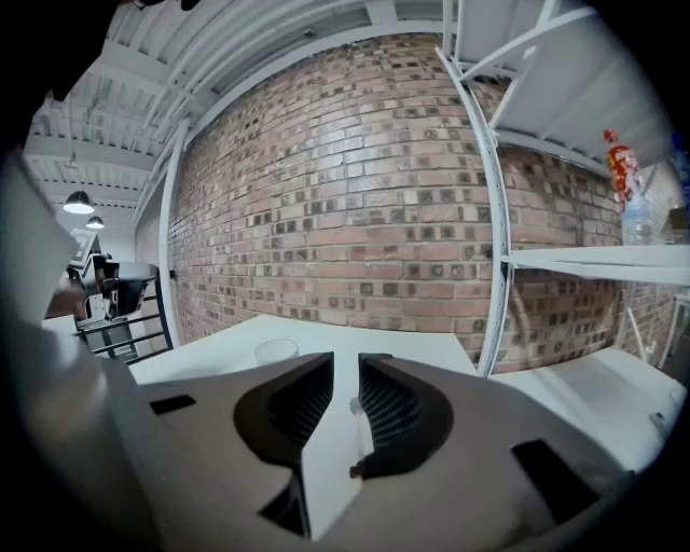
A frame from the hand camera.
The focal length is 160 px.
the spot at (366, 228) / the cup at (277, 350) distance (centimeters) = 45.6
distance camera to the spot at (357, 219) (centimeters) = 55.8
